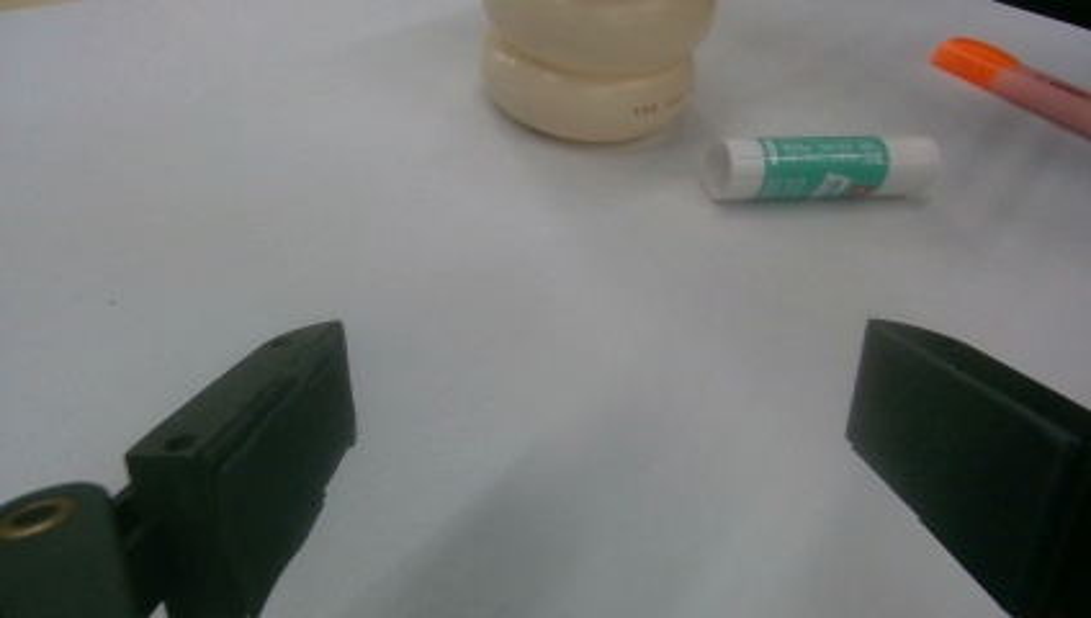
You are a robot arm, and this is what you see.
right or left: to end up in the horizontal centre of the frame, which way does the glue stick at (824, 166) move?
Answer: left
To get the orange-capped pink highlighter at (1017, 81) over to the glue stick at (824, 166), would it have to go right or left in the image?
Answer: left
Does the glue stick at (824, 166) exceed the width that fits between gripper fingers opened to 40 mm?
Answer: No.
